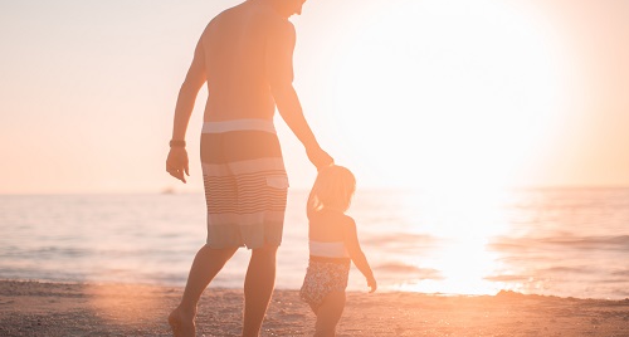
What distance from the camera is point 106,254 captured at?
18246mm

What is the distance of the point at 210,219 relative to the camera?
150 inches

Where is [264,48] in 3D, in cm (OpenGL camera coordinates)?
(-28, 68, -374)

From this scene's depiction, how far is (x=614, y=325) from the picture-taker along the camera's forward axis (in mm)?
5132

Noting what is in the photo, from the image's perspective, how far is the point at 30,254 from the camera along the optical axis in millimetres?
17697

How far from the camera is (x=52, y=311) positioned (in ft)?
20.0

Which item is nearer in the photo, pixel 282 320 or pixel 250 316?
pixel 250 316

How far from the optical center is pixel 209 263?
3.74m

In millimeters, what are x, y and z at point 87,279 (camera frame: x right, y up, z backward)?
(-4299, -2107, -12425)

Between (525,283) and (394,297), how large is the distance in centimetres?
424

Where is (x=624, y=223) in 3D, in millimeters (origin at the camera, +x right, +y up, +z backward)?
(13567, -2393, -29723)

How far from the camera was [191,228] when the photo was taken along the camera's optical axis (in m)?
33.8

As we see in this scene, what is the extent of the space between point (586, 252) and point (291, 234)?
12792 mm

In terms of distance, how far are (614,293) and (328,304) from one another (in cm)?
707

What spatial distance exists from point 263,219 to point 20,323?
2.73 m

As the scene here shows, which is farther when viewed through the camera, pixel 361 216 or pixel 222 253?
pixel 361 216

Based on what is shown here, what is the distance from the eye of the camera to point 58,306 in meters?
6.47

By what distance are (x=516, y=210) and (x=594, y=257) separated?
4074 cm

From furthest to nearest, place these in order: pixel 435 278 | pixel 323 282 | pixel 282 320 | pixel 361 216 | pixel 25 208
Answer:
pixel 25 208 > pixel 361 216 > pixel 435 278 > pixel 282 320 > pixel 323 282

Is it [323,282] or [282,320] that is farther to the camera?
[282,320]

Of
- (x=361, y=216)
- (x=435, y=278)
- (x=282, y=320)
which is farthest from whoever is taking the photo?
(x=361, y=216)

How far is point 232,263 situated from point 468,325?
972 cm

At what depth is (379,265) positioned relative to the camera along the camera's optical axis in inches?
593
